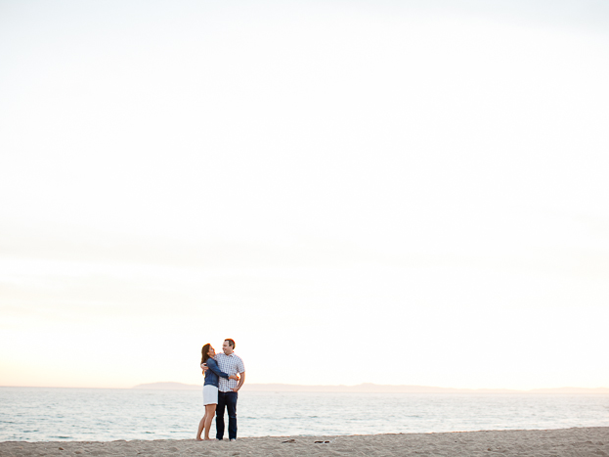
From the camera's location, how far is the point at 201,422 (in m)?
10.7

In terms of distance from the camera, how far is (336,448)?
9402mm

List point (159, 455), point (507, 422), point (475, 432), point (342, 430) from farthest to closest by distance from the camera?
point (507, 422) → point (342, 430) → point (475, 432) → point (159, 455)

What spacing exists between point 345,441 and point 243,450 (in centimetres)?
231

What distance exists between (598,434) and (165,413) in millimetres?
50153

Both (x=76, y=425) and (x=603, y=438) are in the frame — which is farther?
(x=76, y=425)

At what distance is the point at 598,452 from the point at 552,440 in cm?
158

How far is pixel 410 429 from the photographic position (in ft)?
95.9

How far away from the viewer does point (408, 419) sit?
1585 inches

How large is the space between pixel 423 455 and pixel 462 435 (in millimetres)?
3333

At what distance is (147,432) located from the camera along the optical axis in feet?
97.6

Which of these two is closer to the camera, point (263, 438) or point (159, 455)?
point (159, 455)

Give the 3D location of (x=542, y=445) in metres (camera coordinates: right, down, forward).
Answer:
(4.59, 4.21, 10.13)

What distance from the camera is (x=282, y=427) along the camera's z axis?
33694 millimetres

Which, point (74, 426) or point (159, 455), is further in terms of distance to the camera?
point (74, 426)

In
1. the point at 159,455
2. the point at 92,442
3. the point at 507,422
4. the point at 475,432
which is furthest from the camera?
the point at 507,422

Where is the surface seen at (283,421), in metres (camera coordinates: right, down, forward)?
(-1.56, 14.78, 40.35)

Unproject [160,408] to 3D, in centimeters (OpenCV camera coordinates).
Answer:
(-1844, 2318, 6799)

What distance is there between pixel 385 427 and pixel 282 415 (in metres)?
19.6

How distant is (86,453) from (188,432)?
2223 cm

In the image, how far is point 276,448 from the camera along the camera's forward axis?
366 inches

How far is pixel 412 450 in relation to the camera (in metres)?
9.37

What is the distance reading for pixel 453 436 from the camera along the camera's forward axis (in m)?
11.5
